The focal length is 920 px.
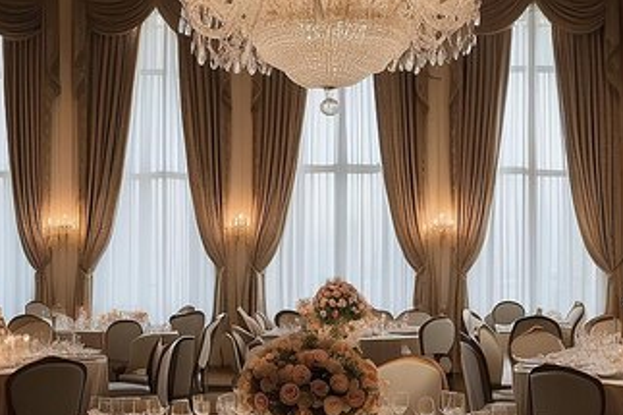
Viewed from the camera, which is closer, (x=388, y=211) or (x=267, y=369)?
(x=267, y=369)

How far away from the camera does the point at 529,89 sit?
431 inches

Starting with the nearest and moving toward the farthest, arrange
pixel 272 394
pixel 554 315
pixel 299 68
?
pixel 272 394, pixel 299 68, pixel 554 315

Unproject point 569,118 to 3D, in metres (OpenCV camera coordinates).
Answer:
(3.01, -1.03, 10.61)

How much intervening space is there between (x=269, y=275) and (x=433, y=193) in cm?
220

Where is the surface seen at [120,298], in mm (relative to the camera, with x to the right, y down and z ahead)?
(-2306, 1099, 11128)

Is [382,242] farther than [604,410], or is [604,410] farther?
[382,242]

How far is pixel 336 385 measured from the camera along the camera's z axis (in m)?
2.86

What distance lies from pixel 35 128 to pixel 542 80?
6.07 metres

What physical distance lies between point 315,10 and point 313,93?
589 centimetres

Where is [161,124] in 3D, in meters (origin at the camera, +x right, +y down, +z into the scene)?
(-1.83, -1.01, 11.25)

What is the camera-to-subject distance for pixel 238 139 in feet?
36.1

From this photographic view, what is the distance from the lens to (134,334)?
876 cm

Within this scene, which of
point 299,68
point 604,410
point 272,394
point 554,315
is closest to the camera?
point 272,394

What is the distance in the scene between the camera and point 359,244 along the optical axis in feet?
36.4

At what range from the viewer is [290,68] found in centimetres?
572

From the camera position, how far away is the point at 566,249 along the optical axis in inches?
425

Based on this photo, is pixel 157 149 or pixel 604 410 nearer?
pixel 604 410

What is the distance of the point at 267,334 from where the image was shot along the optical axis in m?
8.93

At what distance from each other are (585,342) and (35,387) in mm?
3532

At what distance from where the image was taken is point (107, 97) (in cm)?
1104

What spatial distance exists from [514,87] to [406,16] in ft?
18.8

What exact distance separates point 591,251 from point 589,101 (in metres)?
1.75
